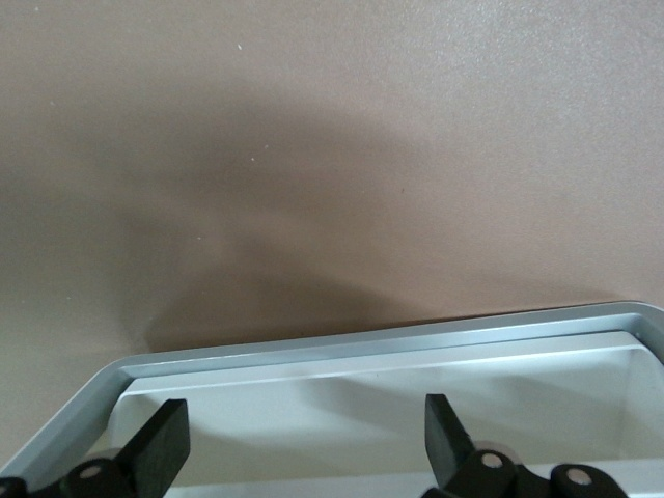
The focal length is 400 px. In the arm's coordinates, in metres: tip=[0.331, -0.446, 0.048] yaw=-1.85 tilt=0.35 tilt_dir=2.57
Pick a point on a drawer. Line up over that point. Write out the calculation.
Drawer: at (363, 348)
Going straight down, the gripper lands at: (322, 344)
Offset right in the picture ~ 0.021 m
Offset up in the picture ~ 0.001 m
Picture right, in the arm's axes = (cos(yaw), sin(yaw)) = (cos(-1.85), sin(-1.85)) = (-0.276, -0.961)
Picture up, in the arm's axes = (-sin(yaw), cos(yaw)) = (0.961, -0.276)
Move = offset right * picture right + offset up * picture up = 0.021 * (-0.276, -0.961) + 0.001 * (0.961, -0.276) = (-0.005, -0.020) m
Goal = tip + move = (0.331, -0.446) + (-0.005, -0.020) = (0.326, -0.466) m
Distance to move = sqrt((-0.005)**2 + (-0.020)**2) = 0.021 m
Lined up before moving (within 0.02 m)? 0.021 >= 0.02, so no
